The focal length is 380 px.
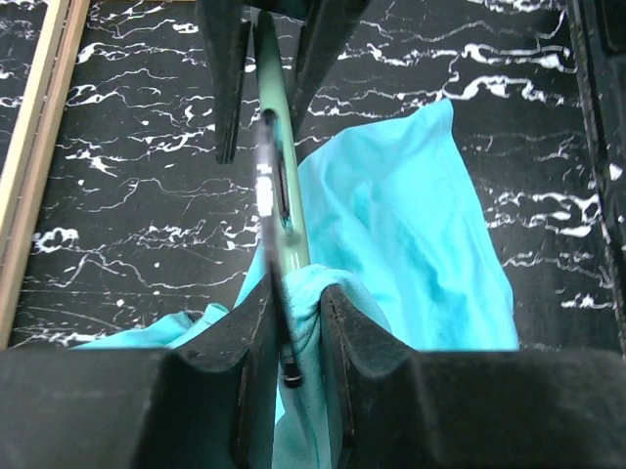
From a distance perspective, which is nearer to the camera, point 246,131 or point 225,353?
point 225,353

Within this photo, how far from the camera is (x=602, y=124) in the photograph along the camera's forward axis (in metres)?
0.367

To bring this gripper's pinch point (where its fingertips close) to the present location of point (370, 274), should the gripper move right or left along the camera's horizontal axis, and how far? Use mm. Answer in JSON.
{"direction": "right", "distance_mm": 53}

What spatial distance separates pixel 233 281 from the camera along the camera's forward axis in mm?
357

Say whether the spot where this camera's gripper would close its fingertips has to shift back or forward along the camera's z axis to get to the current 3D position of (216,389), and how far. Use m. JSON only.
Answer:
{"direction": "back", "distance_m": 0.102}

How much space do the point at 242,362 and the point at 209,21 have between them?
4.82 inches

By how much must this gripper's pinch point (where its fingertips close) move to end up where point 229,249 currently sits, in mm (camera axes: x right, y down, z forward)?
(-71, -7, 215)

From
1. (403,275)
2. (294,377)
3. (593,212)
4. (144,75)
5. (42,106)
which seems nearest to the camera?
(294,377)

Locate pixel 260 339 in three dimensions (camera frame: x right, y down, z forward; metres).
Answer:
(-0.010, 0.023, 0.087)

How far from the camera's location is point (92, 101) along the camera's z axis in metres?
0.416

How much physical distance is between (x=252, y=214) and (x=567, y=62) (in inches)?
13.90

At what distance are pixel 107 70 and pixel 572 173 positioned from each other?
494 mm

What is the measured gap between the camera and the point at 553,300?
0.332m

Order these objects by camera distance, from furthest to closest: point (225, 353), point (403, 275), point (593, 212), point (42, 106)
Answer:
1. point (42, 106)
2. point (593, 212)
3. point (403, 275)
4. point (225, 353)

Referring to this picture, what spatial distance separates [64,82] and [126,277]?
0.745ft

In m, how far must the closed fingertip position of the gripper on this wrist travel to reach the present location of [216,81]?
0.087

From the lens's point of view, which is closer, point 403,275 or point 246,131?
point 403,275

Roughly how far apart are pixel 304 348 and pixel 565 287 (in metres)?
0.313

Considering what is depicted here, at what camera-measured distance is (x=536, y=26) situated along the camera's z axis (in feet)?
1.300

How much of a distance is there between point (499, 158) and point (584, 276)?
0.129 metres

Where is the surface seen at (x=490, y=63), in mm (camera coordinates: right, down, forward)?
(190, -178, 390)

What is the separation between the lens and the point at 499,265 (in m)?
0.333

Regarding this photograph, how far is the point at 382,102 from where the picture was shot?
389 mm

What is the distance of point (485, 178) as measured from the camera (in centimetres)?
36.2

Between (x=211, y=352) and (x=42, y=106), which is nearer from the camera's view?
(x=211, y=352)

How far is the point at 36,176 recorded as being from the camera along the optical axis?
1.245 feet

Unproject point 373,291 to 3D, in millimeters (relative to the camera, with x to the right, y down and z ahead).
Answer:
(53, 43, 302)
